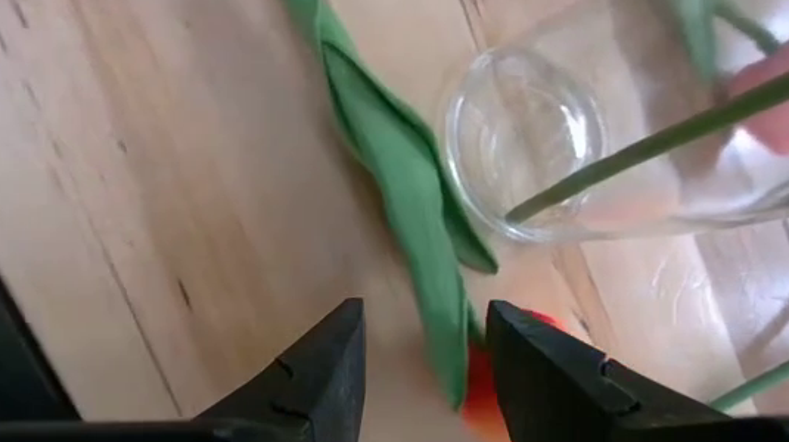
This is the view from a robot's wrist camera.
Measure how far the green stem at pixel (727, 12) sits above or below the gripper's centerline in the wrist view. Up 7.1 cm.
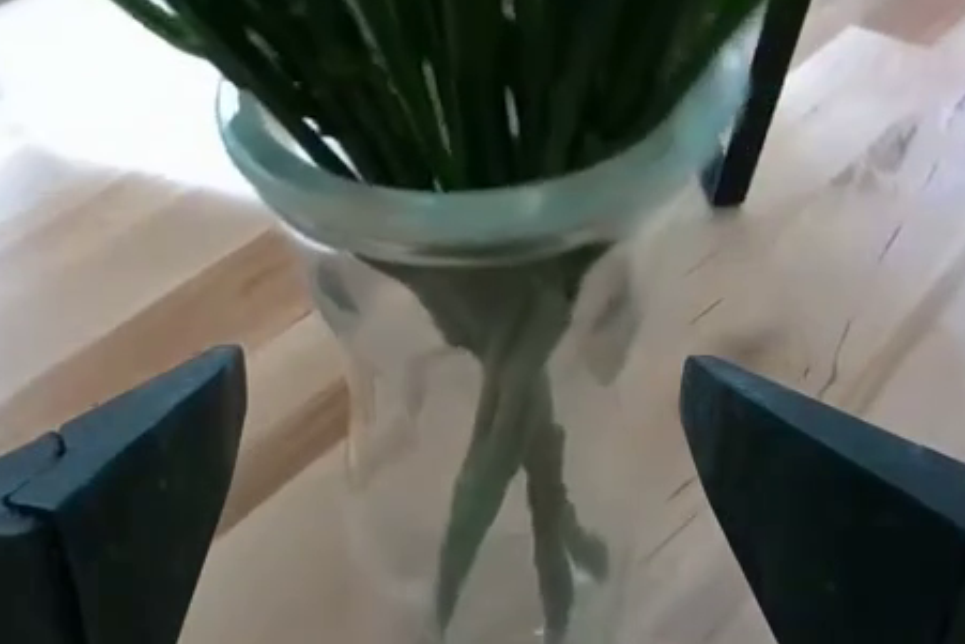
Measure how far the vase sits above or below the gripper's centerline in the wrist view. Down 7.0 cm.
